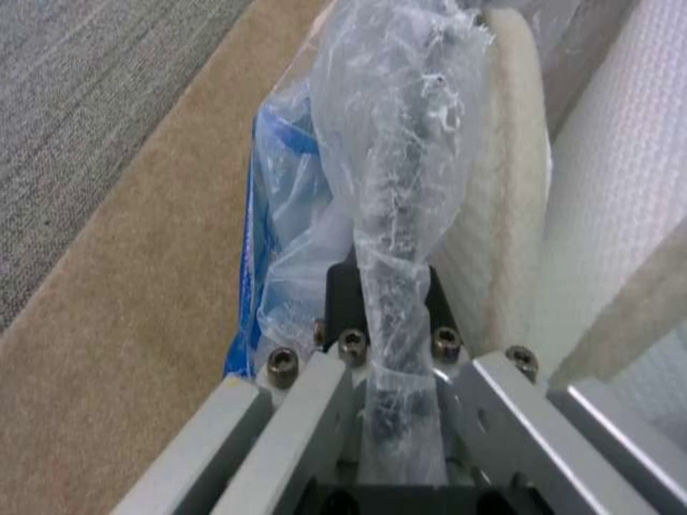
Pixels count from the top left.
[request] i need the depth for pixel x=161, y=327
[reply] 36.6cm.
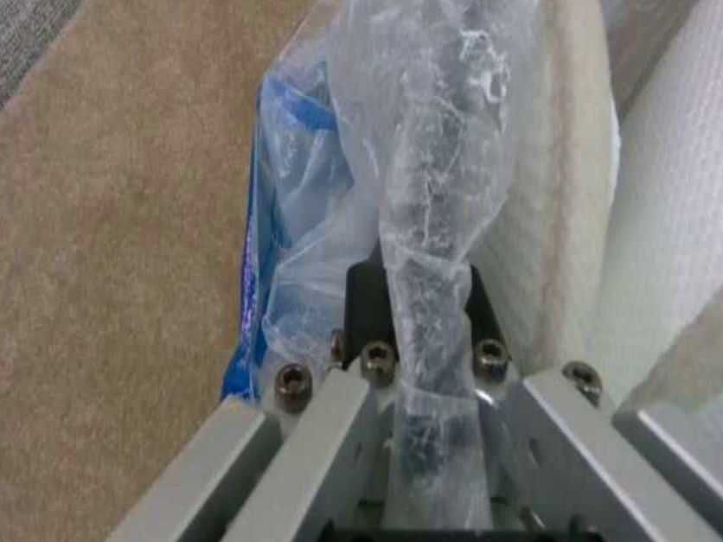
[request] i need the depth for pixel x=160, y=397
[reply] 34.4cm.
